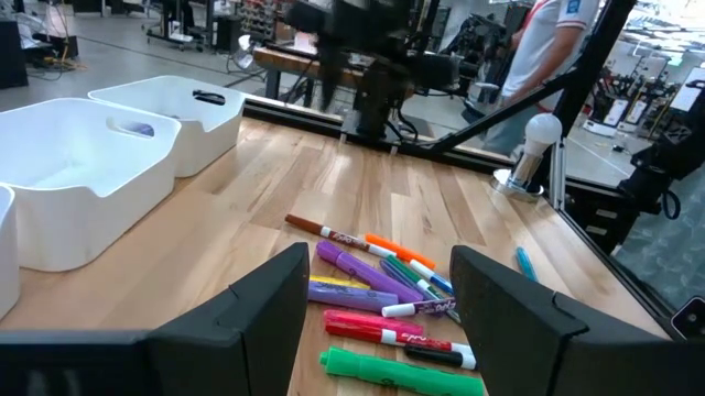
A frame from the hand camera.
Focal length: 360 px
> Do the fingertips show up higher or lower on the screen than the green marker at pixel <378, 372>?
higher
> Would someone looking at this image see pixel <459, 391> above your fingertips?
no
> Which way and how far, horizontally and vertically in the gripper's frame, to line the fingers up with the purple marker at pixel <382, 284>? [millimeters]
right by 16 mm, down by 137 mm
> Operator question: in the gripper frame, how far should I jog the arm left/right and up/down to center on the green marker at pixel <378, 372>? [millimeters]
right by 6 mm, down by 148 mm
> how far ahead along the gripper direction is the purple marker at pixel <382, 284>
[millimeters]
200 mm
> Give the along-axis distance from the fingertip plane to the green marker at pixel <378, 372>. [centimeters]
10.2 cm
